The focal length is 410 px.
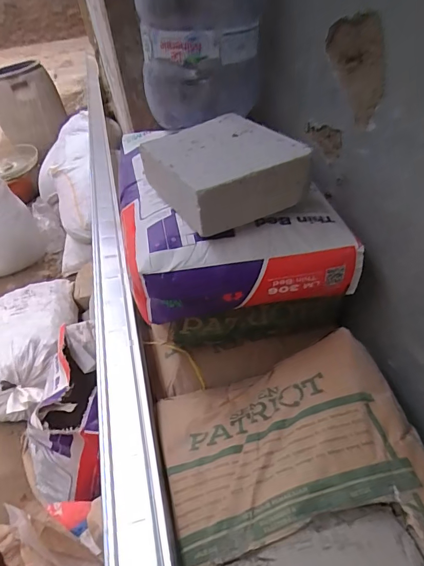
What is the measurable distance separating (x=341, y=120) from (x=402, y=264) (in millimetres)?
248

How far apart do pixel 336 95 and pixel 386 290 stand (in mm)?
331

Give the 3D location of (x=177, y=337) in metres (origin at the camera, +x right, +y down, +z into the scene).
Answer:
(-0.057, 0.091, 0.680)

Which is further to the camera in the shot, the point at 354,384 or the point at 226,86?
the point at 226,86

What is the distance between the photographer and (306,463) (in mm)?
483

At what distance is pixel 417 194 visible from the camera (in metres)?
0.547

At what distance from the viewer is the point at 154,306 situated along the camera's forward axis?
60.4cm

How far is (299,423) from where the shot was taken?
0.523 m

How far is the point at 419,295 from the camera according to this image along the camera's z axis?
1.981ft

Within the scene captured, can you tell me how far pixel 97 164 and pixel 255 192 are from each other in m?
1.075

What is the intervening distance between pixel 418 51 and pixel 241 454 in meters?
0.528

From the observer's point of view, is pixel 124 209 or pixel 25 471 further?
pixel 25 471

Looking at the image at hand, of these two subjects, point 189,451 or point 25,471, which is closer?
point 189,451

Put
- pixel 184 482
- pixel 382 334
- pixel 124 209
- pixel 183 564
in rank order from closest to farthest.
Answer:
pixel 183 564 < pixel 184 482 < pixel 382 334 < pixel 124 209

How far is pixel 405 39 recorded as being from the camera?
1.584 ft

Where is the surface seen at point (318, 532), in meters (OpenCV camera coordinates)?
(0.112, 0.262, 0.431)

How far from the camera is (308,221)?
0.630 metres

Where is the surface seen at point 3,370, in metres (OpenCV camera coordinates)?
(-0.572, 0.239, 1.126)

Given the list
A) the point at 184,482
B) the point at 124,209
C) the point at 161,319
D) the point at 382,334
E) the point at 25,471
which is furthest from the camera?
the point at 25,471

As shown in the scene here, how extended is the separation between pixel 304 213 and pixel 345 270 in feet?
0.352

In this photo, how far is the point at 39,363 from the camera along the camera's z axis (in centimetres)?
116.9

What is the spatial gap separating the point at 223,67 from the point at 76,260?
1.061 metres

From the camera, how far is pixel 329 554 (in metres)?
0.415
